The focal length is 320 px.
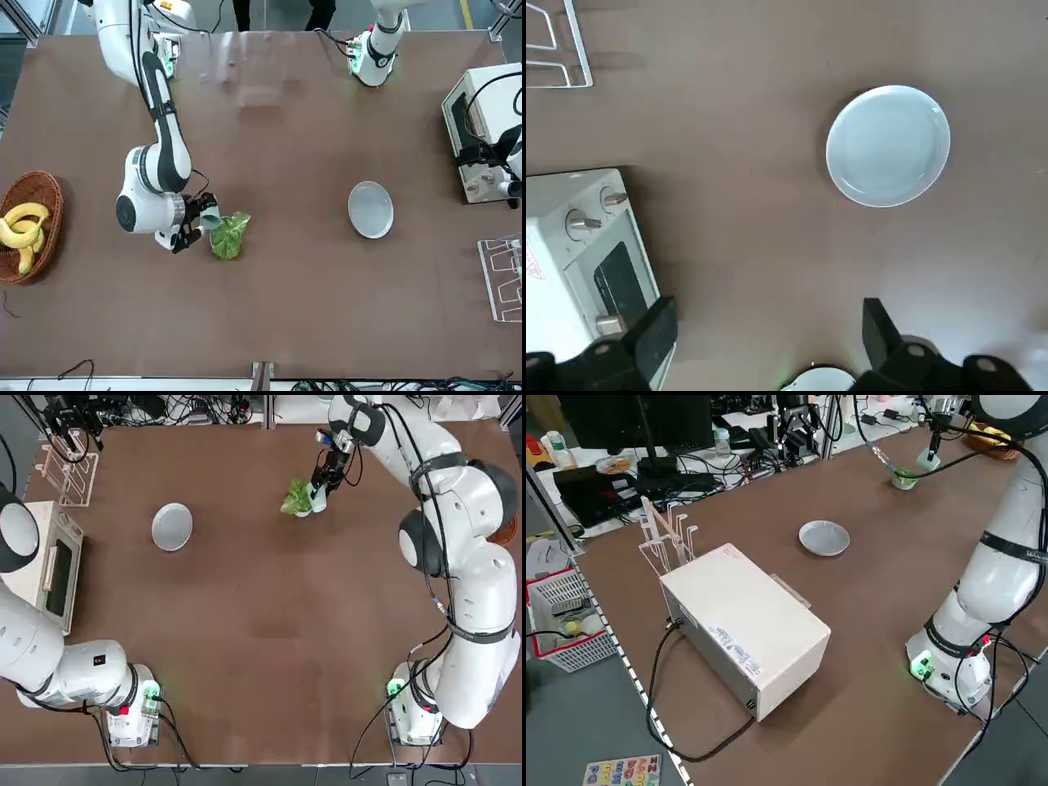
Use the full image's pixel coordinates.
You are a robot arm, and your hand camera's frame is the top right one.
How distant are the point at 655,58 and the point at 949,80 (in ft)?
1.37

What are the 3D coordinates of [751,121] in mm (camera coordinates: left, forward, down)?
(55, 472, -117)

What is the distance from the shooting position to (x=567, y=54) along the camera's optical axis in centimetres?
43.2

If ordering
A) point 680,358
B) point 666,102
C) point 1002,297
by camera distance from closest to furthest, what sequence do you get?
point 666,102 → point 1002,297 → point 680,358

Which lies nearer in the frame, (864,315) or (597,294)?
(864,315)

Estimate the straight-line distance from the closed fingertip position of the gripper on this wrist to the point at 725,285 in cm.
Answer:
45.5

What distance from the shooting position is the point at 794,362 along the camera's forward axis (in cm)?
66.4

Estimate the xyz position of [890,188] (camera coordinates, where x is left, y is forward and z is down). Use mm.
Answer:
(-165, 509, -19)

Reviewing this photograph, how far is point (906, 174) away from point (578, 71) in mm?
507

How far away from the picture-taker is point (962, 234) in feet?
1.81

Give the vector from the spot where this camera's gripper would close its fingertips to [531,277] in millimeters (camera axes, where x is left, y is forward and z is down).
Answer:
(259, 170, 30)

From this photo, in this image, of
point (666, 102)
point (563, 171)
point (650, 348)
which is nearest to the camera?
point (650, 348)

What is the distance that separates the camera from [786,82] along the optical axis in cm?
45.2

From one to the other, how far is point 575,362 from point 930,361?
10.8 cm

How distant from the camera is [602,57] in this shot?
17.13 inches

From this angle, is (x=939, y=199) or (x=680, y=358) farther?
(x=680, y=358)

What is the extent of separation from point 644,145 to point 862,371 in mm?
623

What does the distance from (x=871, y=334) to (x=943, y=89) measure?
17.39 inches

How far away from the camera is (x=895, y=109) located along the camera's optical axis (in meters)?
0.46

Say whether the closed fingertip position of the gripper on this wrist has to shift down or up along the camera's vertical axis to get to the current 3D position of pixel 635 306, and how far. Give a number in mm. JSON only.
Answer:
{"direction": "down", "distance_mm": 113}

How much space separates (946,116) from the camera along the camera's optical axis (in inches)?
18.63

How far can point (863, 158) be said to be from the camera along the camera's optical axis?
49.1cm

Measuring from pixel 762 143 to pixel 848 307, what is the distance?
35.6 cm

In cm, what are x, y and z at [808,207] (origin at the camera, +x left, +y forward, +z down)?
(-3.4, 52.7, 1.2)

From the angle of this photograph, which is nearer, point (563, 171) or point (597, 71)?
point (597, 71)

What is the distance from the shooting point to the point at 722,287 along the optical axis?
0.59 m

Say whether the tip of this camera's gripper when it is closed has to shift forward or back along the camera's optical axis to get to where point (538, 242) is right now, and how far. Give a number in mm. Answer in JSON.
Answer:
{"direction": "forward", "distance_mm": 154}
